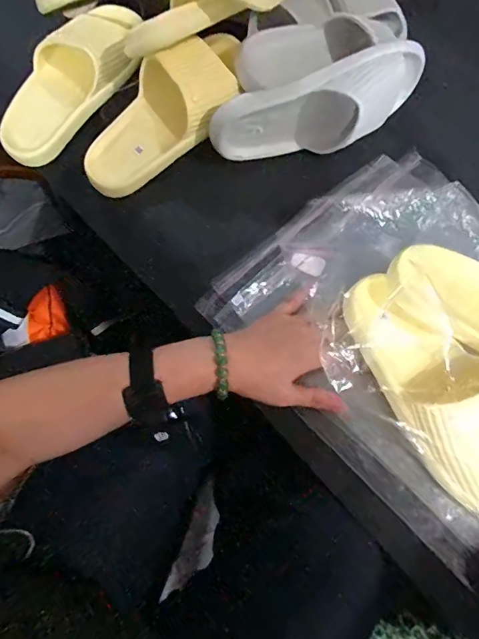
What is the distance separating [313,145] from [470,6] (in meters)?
0.595

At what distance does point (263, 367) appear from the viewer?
40.7 cm

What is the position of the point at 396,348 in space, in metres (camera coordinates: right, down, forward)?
(0.151, 0.028, 0.410)

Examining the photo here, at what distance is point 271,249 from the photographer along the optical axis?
0.491m

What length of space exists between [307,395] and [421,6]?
88.1cm

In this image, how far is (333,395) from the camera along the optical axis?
1.344 feet

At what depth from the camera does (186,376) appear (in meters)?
0.391

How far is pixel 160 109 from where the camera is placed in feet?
1.686

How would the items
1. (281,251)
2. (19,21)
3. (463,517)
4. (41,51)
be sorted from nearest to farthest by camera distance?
(463,517)
(281,251)
(41,51)
(19,21)

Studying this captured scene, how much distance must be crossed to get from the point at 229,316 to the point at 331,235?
157 millimetres

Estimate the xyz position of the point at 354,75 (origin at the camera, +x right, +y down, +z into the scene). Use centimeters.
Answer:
(12.9, -27.3, 47.8)

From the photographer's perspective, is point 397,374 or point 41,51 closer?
point 397,374

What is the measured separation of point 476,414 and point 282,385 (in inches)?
6.48

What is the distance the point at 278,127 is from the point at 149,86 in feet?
0.535

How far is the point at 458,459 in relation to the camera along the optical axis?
0.355m

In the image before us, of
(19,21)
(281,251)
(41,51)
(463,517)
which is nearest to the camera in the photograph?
(463,517)

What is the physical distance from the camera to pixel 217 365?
388 millimetres

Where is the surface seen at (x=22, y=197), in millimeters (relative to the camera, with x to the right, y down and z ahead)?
(-740, -415, 1453)

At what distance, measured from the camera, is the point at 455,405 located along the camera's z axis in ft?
1.154

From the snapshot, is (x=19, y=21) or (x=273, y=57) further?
(x=19, y=21)

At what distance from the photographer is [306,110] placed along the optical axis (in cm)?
51.4

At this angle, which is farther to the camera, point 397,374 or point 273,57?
point 273,57

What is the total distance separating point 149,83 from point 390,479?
51.4 centimetres
